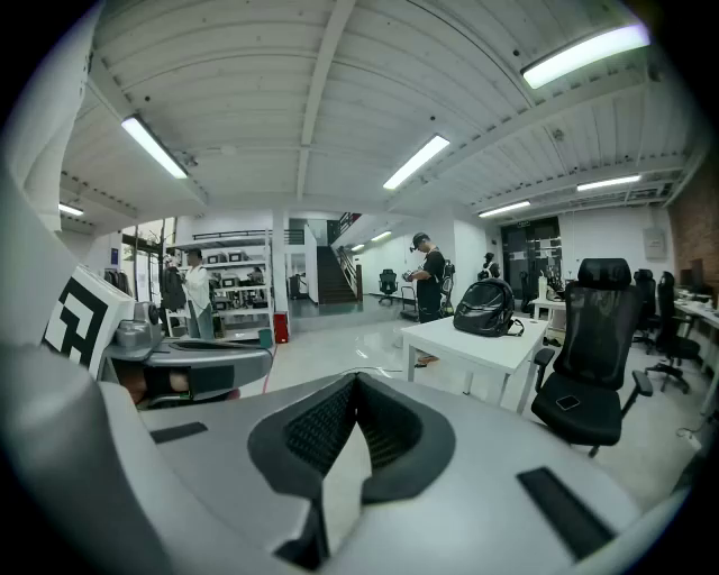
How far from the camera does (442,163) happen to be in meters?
2.09

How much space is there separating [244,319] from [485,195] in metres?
6.47

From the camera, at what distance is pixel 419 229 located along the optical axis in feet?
14.40

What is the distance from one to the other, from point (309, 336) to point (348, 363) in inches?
53.20

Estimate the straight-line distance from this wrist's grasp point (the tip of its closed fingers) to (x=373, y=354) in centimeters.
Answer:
239.7

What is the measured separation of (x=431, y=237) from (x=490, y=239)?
1.84 metres

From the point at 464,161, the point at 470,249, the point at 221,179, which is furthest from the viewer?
the point at 470,249

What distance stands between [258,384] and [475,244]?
16.804 ft

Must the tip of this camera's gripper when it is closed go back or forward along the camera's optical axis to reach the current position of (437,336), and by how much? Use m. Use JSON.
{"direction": "forward", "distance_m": 0.674}

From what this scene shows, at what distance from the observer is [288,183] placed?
8.730 feet

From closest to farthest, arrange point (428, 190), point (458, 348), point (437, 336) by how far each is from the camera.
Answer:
point (458, 348) → point (437, 336) → point (428, 190)

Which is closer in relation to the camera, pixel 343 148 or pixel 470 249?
pixel 343 148

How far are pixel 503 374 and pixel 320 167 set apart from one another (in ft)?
10.16

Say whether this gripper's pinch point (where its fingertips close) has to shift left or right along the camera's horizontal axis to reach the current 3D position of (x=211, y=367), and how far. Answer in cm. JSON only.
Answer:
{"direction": "left", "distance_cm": 10.0}

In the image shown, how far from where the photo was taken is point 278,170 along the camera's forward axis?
2.22 meters

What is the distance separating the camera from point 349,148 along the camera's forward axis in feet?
6.26

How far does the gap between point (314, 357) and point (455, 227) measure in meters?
3.93

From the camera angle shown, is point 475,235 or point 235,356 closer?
point 235,356

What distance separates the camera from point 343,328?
3.61 metres

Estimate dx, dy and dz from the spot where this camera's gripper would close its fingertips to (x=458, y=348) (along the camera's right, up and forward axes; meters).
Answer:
(0.413, -0.179, 0.504)

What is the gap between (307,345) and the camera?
2717 millimetres

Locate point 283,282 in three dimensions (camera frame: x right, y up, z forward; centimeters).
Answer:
(-143.3, 17.2, 309.2)

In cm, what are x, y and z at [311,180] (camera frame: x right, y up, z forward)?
(-82.4, 196.4, 262.6)

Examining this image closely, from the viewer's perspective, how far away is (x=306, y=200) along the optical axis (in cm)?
313.8

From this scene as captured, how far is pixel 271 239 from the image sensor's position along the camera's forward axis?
119.35 inches

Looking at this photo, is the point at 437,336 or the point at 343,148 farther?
the point at 343,148

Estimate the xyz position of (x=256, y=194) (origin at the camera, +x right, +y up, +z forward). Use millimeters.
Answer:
(-2011, 1912, 2796)
